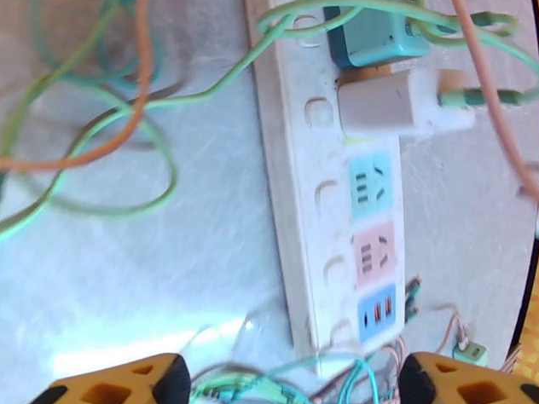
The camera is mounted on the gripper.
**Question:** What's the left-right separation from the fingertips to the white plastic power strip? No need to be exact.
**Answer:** The horizontal offset in the image from the tool tip to the white plastic power strip is 1 inch right.

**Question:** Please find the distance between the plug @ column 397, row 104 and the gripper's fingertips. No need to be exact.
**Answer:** Measured at the fingertips, my distance to the plug @ column 397, row 104 is 4 inches.

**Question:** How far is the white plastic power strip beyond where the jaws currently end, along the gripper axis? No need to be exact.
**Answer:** The white plastic power strip lies ahead of the gripper tips, along the gripper axis, by 4 inches.

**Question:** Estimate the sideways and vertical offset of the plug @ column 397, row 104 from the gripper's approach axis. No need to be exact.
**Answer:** The sideways and vertical offset from the gripper's axis to the plug @ column 397, row 104 is 2 inches right and 2 inches up.

